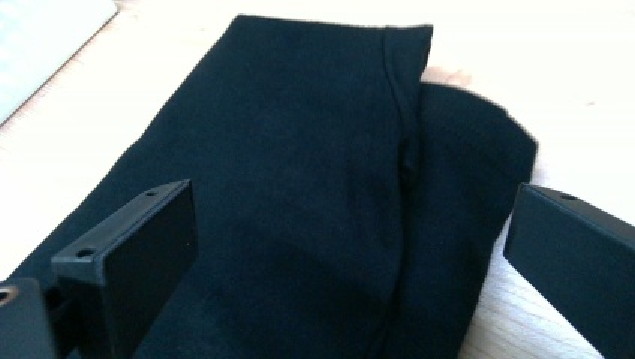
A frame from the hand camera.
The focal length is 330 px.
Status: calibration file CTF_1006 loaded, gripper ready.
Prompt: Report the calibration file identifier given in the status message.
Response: The calibration file is CTF_1006.

Prompt: Estimate how far from the lens pixel column 273, row 171 is.
Response: about 13.6 centimetres

Prompt: camera to the cloth at column 300, row 196 distance pls
Response: about 12.8 centimetres

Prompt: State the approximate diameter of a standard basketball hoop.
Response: A standard basketball hoop is about 46 centimetres (18 inches) in diameter.

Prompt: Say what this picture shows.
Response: A dark piece of folded fabric lies on a pale wooden surface between the black jaws of a gripper.

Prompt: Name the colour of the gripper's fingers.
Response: Black

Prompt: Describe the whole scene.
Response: A gripper's two fingers reach in from the left and right edges over a light wood-grain surface. Between them is a dark, folded piece of fabric that fills much of the view. Part of a pale, straight-edged object shows in the upper left corner.

Prompt: How much is the distance from pixel column 183, row 302 to pixel column 273, row 171?
Response: about 5.9 centimetres

